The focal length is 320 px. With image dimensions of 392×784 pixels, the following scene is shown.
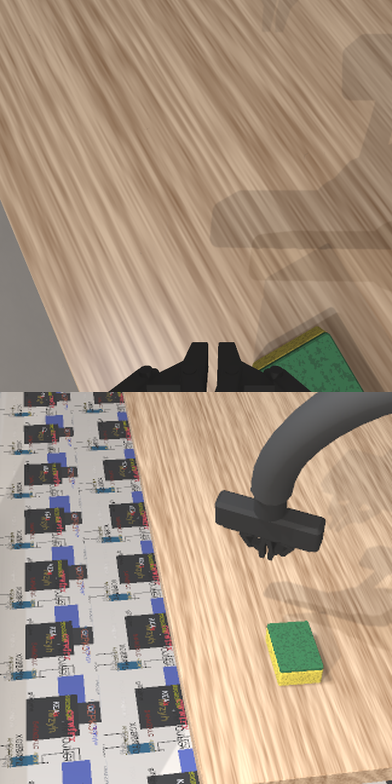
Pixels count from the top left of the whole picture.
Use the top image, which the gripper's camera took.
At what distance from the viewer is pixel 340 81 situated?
0.920 feet

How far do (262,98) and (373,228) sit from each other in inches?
5.69

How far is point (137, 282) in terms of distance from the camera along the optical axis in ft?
0.867

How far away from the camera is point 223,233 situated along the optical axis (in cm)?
26.4

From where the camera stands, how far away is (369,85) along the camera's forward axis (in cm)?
27.6

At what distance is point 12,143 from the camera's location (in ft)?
1.014

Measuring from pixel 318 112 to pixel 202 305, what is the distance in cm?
18.9

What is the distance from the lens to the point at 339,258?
247 mm

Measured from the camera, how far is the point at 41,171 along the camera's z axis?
0.980 ft

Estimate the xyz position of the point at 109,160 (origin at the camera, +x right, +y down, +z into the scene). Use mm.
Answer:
(-77, -31, 292)

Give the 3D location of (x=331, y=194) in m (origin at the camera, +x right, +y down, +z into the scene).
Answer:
(0.111, -0.002, 0.259)

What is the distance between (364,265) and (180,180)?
16.2 centimetres

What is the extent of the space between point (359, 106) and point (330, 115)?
0.027 m

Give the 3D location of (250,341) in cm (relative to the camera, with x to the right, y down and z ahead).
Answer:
(4.1, 11.0, 24.2)

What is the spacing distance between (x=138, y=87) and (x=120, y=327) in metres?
0.209

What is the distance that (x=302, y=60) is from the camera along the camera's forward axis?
0.290 m

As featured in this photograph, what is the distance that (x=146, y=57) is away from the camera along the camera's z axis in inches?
12.28
